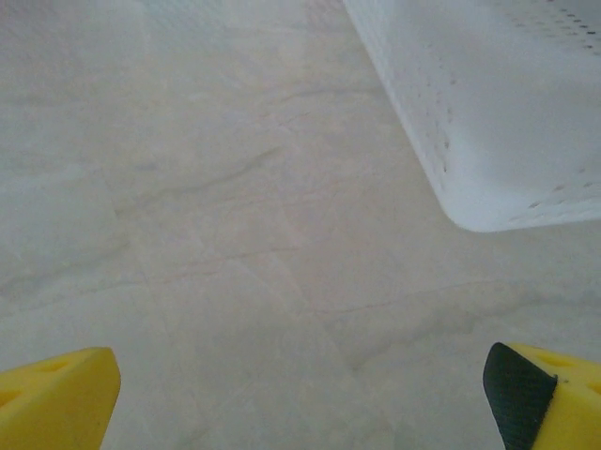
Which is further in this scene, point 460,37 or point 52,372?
point 460,37

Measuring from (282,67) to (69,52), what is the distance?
6.66 inches

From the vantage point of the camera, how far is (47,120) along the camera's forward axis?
0.23m

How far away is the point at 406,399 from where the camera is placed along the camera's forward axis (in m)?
0.13

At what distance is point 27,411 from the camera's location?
0.07m

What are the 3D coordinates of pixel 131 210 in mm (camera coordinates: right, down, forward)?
(-84, -8, 189)

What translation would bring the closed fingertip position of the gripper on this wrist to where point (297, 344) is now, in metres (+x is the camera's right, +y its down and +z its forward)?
(-0.001, 0.012, 0.054)

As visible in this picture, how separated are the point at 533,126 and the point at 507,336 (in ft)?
0.44

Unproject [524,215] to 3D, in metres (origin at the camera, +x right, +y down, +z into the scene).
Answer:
(0.092, -0.005, 0.148)

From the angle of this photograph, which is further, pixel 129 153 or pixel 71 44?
pixel 71 44

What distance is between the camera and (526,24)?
286 millimetres

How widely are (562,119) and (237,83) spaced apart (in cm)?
20.6

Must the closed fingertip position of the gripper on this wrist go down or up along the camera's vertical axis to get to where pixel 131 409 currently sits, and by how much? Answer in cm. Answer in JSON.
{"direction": "down", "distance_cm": 3.2}

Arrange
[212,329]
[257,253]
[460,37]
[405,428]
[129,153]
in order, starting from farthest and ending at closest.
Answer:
[460,37] → [129,153] → [257,253] → [212,329] → [405,428]

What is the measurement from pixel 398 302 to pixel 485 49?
21.6 cm

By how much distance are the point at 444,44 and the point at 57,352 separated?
30.3 centimetres

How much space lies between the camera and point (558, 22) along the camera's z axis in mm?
287

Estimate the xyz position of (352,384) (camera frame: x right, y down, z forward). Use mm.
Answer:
(21, 59, 137)

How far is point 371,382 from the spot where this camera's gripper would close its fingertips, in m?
0.06

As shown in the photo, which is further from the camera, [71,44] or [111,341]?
[71,44]

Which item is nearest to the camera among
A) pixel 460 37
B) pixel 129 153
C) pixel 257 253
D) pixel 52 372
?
pixel 52 372

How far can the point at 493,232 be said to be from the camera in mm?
176

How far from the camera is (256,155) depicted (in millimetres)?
212

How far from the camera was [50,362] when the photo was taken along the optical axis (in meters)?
0.08

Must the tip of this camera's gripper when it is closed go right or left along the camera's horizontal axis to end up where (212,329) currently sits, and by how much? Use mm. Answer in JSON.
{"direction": "left", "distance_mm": 36}

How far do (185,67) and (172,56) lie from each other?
0.067 feet

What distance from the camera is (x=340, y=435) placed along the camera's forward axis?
127mm
